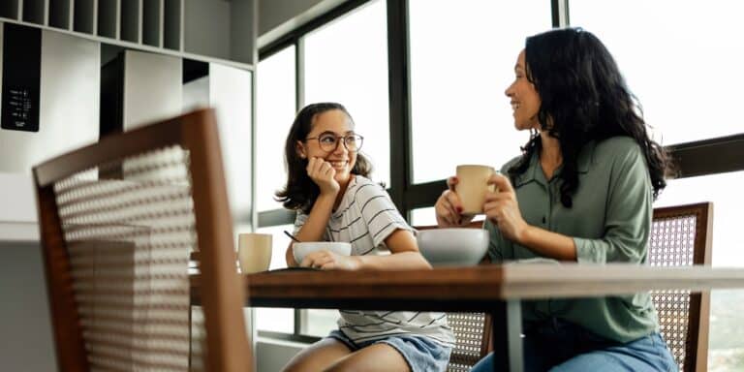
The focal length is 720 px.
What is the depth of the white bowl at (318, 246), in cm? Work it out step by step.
Edge pixels: (292, 253), (351, 252)
True size ≈ 10.2 cm
Size in the image = √((351 − 292)² + (253 − 252)²) = 59 px
Depth = focal length × true size / size in the image = 720 × 10.2 / 59 = 124.5 cm
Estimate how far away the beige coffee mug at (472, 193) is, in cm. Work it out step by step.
Edge pixels: (474, 164), (474, 215)
True size ≈ 8.4 cm
Size in the image = 215 − 164 = 51 px
Depth = focal length × true size / size in the image = 720 × 8.4 / 51 = 118.6 cm
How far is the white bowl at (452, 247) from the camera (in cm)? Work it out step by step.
Edge pixels: (417, 245), (489, 245)
True size ≈ 10.5 cm
Size in the image = 489 − 417 = 72 px
Depth = focal length × true size / size in the image = 720 × 10.5 / 72 = 105.0 cm
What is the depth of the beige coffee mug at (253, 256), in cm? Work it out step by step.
Edge pixels: (255, 232), (255, 273)
True size ≈ 7.3 cm
Size in the image = 273 − 232 = 41 px
Depth = focal length × true size / size in the image = 720 × 7.3 / 41 = 128.2 cm
